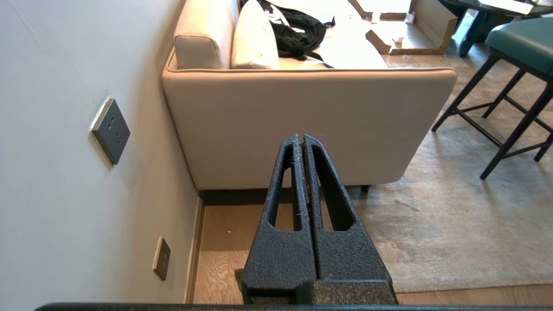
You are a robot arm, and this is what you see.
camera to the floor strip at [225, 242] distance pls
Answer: ~114.4 cm
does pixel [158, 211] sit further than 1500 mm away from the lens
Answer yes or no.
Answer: no
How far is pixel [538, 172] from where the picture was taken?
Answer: ~143.0 cm
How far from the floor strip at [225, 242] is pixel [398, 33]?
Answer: ~221.3 cm
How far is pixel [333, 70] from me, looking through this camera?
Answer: ~77.9 cm
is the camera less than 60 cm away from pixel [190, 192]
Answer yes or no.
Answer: no
